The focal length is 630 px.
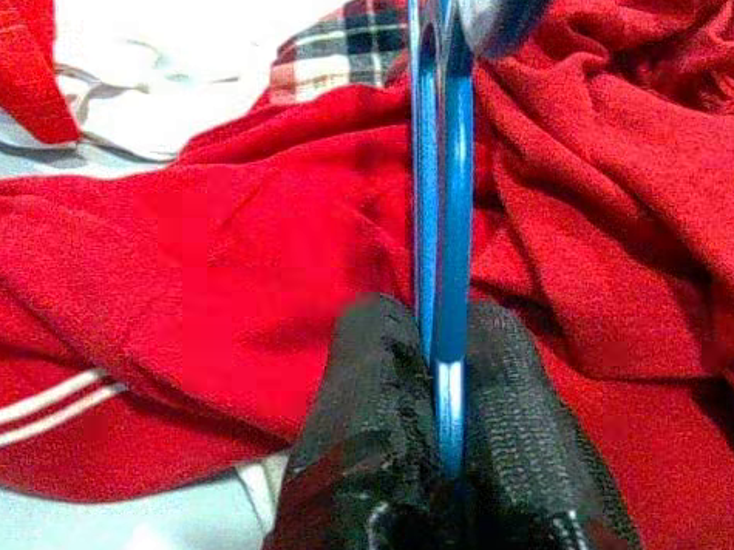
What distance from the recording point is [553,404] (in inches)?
2.68

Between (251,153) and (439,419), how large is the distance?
13.8cm

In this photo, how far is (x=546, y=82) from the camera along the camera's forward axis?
178 mm

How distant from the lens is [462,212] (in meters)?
0.066

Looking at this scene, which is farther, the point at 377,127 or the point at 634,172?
the point at 377,127

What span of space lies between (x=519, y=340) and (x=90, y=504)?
0.411 ft

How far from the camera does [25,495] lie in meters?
0.156

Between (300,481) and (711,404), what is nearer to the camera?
(300,481)

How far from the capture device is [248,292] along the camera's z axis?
0.150 meters

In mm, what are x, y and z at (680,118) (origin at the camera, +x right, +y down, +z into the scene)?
(85, -43, 172)

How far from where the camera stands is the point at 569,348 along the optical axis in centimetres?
13.8

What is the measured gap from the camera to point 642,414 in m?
0.129

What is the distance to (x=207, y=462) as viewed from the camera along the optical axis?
156mm

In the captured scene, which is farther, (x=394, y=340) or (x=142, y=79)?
(x=142, y=79)

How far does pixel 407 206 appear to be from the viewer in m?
0.167

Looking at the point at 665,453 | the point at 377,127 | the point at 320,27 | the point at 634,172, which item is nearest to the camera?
the point at 665,453

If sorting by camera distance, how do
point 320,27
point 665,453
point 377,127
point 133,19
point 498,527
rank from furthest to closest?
point 133,19 → point 320,27 → point 377,127 → point 665,453 → point 498,527

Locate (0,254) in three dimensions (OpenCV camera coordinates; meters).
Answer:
(-0.086, -0.005, 0.151)

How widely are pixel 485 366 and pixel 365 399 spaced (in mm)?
16

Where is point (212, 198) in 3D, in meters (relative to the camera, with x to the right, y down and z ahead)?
(-0.040, -0.019, 0.163)

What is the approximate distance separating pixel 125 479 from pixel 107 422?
0.015 m

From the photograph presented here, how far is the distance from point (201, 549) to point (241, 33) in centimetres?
27.5

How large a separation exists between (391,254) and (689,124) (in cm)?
8.7
